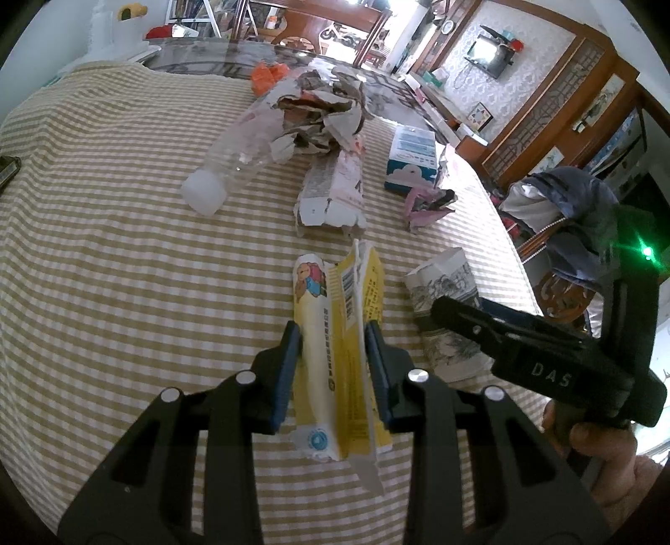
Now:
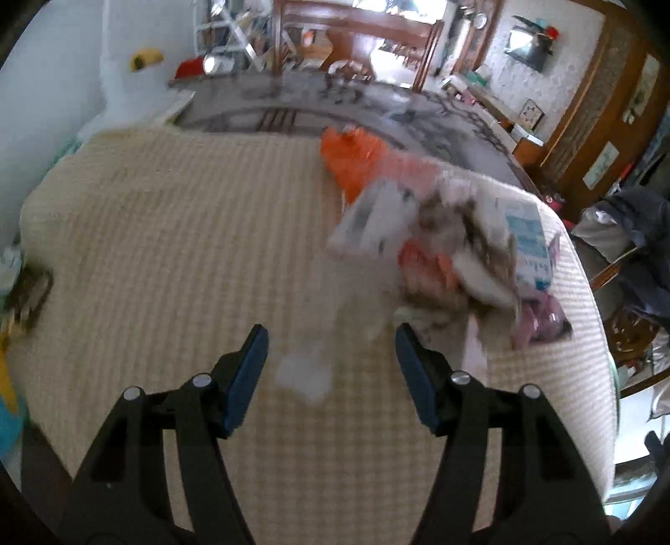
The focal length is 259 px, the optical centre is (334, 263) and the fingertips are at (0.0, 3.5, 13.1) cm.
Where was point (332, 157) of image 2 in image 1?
[259, 80]
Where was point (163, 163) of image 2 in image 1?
[129, 87]
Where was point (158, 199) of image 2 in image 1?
[121, 108]
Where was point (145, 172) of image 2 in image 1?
[112, 90]
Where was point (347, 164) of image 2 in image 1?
[268, 85]
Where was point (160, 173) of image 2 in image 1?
[124, 92]
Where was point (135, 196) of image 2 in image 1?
[102, 106]
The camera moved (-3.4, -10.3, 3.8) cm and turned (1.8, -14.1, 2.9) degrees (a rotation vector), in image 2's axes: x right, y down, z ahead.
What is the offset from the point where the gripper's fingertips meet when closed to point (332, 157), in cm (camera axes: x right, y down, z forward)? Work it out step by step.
Match in image 1: (259, 80)
Lens distortion: too large to triangulate
Depth by eye ≈ 21.3 cm
Right of the camera ≈ -0.1 cm
Down from the camera ≈ -9.2 cm
Offset = (right, down, depth) − fingertips = (-0.1, -9.2, 21.3) − (0.0, 3.5, 13.1) = (-0.1, -12.7, 8.2) cm
Would the fingertips close on that exact spot? no
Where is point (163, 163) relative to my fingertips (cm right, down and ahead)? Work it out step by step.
Match in image 1: (129, 87)
Lens distortion: too large to triangulate
Depth by eye ≈ 23.3 cm
Right of the camera ≈ -19.5 cm
Down from the camera ≈ -11.4 cm
Offset = (right, down, depth) − fingertips = (-19.5, -11.4, 23.3) − (0.0, 3.5, 13.1) = (-19.5, -14.9, 10.2) cm
Would the fingertips close on that exact spot? no
